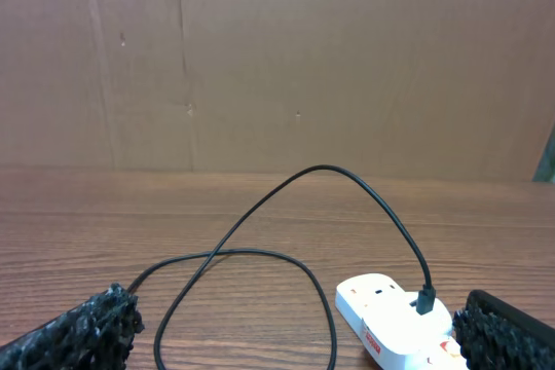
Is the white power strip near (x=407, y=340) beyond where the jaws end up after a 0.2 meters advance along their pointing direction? no
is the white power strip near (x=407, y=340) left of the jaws no
